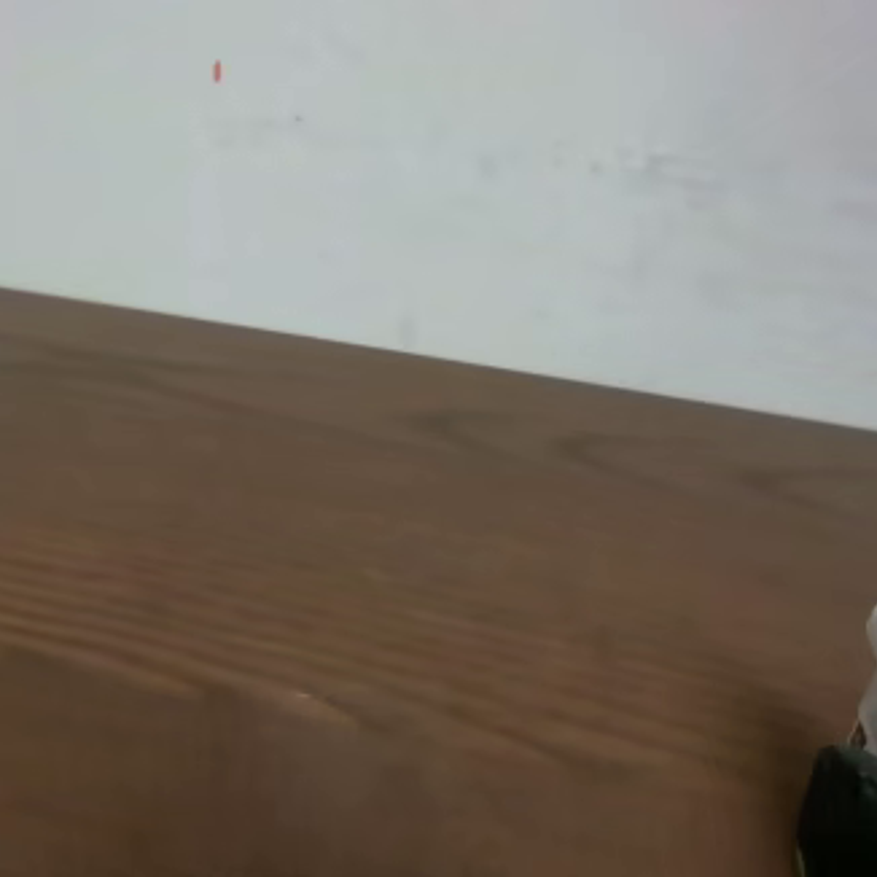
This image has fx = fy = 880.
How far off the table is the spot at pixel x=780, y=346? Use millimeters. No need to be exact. 50
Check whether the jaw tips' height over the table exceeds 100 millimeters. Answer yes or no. Yes
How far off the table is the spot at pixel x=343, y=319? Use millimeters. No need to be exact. 19
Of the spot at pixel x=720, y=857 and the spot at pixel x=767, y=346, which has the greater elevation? spot at pixel x=767, y=346
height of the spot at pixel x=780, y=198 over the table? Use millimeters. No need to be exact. 143
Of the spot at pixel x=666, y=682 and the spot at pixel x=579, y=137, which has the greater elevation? spot at pixel x=579, y=137
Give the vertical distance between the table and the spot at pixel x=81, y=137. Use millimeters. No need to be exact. 117
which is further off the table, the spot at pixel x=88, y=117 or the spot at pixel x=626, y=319 spot at pixel x=88, y=117
